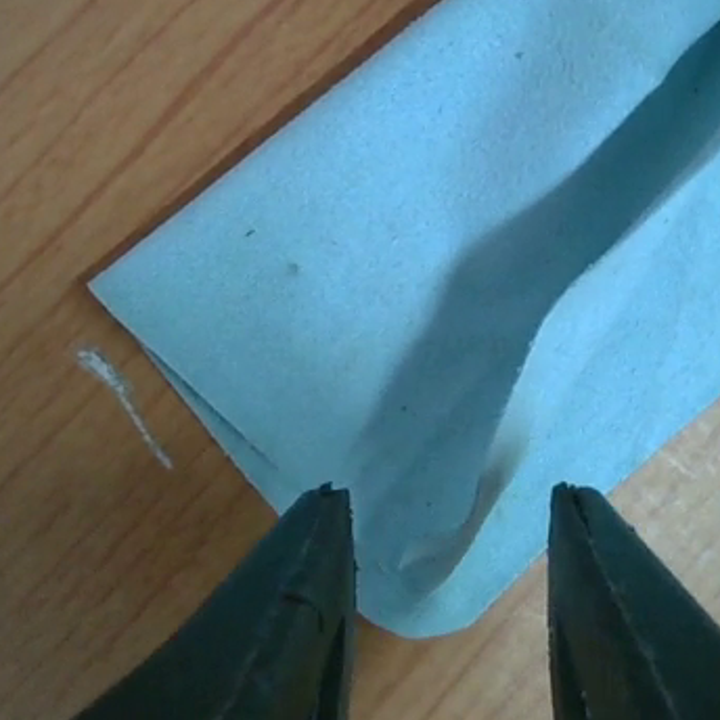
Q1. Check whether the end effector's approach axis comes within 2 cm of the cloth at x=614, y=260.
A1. no

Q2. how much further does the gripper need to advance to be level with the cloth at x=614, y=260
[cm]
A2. approximately 2.9 cm

